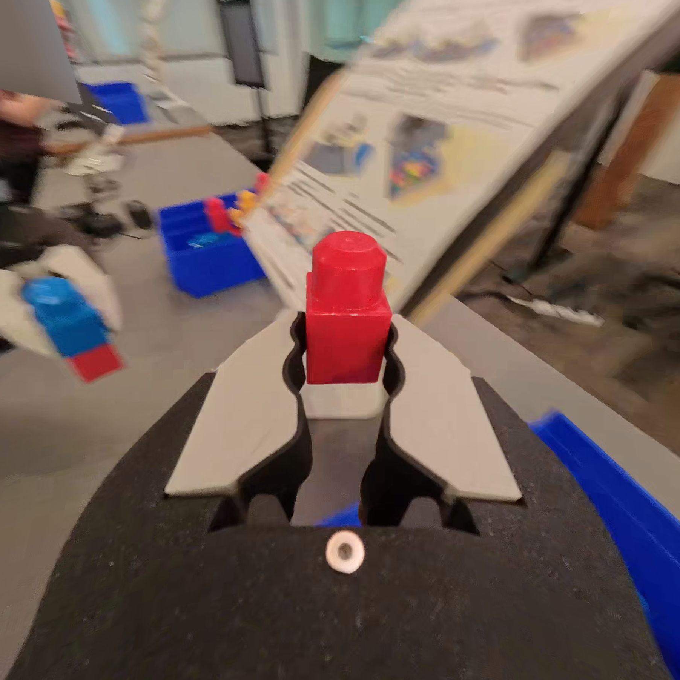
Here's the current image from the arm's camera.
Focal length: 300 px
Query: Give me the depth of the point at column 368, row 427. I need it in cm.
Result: 39.0
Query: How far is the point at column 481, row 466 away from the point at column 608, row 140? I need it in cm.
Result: 196.2
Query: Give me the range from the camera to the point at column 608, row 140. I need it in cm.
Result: 134.8
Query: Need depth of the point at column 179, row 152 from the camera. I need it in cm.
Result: 141.8
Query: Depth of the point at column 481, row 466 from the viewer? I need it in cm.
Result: 6.6
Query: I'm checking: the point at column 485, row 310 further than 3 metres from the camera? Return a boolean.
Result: False
